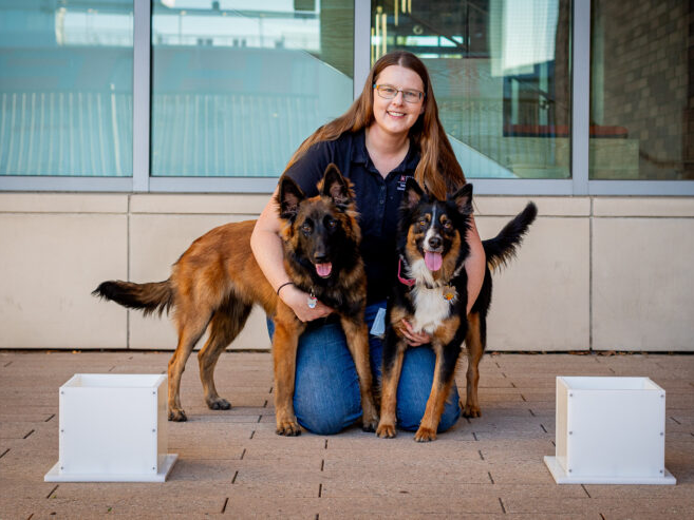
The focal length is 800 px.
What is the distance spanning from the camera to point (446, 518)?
101 inches

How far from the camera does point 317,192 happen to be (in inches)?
148

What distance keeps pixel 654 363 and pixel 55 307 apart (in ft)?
13.8

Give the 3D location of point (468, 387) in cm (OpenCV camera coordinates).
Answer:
(61, 64, 401)

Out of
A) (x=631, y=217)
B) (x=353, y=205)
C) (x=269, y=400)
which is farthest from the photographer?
(x=631, y=217)

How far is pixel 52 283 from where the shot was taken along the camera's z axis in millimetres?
5744

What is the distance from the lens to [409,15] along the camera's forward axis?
234 inches

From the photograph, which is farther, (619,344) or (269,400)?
(619,344)

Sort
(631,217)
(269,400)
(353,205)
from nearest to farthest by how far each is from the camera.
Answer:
1. (353,205)
2. (269,400)
3. (631,217)

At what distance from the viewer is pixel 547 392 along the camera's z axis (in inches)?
177

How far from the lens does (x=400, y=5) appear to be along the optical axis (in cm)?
594

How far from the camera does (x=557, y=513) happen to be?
103 inches

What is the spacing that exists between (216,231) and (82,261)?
1912 millimetres

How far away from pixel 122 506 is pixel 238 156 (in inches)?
147

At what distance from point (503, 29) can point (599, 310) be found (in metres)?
2.23

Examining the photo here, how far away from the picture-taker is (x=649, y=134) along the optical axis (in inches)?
236

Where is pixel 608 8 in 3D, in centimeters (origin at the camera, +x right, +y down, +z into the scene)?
(195, -187, 590)

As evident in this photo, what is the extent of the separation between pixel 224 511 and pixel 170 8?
14.3ft

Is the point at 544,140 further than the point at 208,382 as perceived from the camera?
Yes

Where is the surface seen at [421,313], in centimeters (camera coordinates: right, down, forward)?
(33, 24, 353)

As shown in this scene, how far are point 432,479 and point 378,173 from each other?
1.51 metres

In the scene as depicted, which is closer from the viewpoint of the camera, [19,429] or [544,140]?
[19,429]

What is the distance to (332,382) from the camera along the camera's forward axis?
3.70 m
